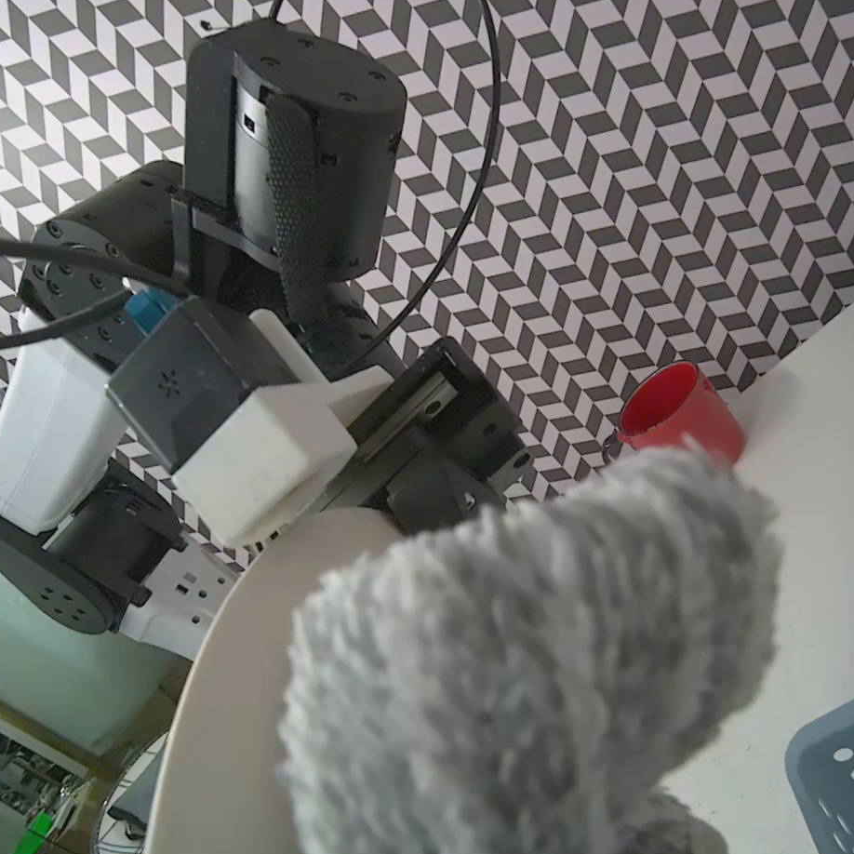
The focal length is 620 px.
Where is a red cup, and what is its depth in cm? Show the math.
Location: (680, 413)
Opposite edges: (629, 400), (734, 417)
Apparent size = √((734 - 629)² + (417 - 400)²) = 106 px
Actual size ≈ 10.4 cm
Depth = focal length · actual size / apparent size = 620 · 10.4 / 106 = 60.8 cm
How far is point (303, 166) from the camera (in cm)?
19.9
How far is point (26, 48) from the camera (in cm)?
54.4
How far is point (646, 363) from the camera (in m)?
0.672
